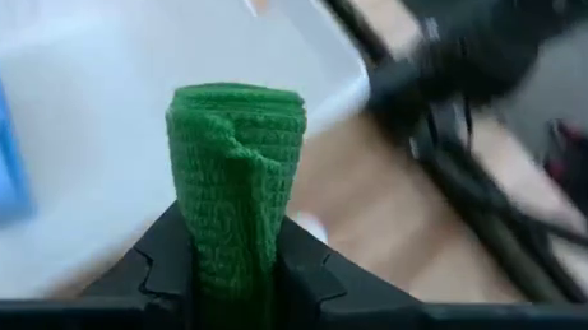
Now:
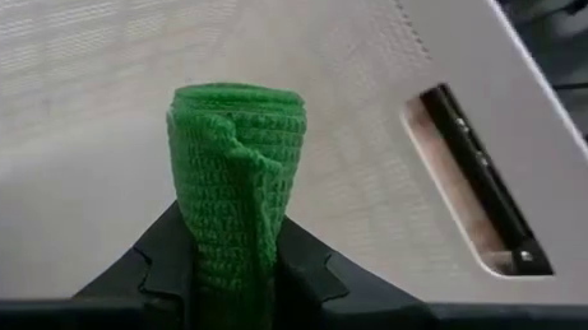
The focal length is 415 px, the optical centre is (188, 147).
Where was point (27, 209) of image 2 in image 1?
[28, 72]
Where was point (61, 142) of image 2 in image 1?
[44, 36]
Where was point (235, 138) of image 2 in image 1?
moved
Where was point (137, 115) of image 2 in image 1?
[90, 20]
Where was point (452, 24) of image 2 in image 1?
out of view
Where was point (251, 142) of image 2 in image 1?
moved
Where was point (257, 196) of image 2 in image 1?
on the gripper
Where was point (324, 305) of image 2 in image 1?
on the gripper
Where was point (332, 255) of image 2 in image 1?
on the gripper
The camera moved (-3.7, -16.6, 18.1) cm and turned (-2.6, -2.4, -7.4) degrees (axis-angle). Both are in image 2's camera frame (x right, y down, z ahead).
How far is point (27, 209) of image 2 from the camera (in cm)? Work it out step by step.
In image 1: (28, 72)
Lens distortion: small
Corrected for the turn = (28, 72) rotated by (2.6, 2.4, 7.4) degrees = (58, 35)
Shift in y = 35 − 209 = -174 px
Pixels from centre = 35 − 147 = -112 px
Depth = (focal length × move down − pixels from centre × move ahead) / shift = (415 × (-16.6) − (-112) × 18.1) / (-174) = (-6889 − (-2027.2)) / (-174) = -4861.8 / (-174) = 27.9 cm
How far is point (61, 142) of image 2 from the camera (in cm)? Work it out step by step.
In image 1: (44, 36)
Lens distortion: small
Corrected for the turn = (44, 36) rotated by (2.6, 2.4, 7.4) degrees = (78, 1)
Shift in y = 1 − 142 = -141 px
Pixels from centre = 1 − 147 = -146 px
Depth = (focal length × move down − pixels from centre × move ahead) / shift = (415 × (-16.6) − (-146) × 18.1) / (-141) = (-6889 − (-2642.6)) / (-141) = -4246.4 / (-141) = 30.1 cm
